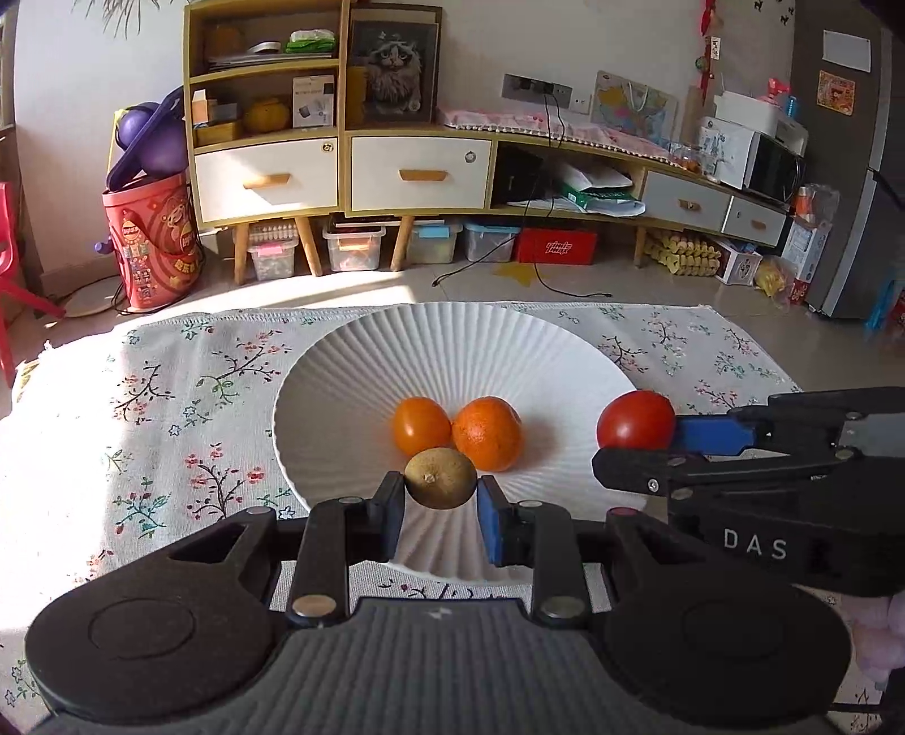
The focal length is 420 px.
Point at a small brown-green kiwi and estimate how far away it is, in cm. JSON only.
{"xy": [441, 478], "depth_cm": 14.5}
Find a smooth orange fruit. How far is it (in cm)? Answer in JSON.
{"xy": [488, 437], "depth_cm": 21.0}
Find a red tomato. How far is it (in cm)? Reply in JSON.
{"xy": [639, 419], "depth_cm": 16.0}
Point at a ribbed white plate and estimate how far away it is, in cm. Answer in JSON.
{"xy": [453, 353], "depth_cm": 28.4}
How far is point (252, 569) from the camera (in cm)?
7.2
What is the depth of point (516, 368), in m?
0.28
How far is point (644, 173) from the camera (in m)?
1.08
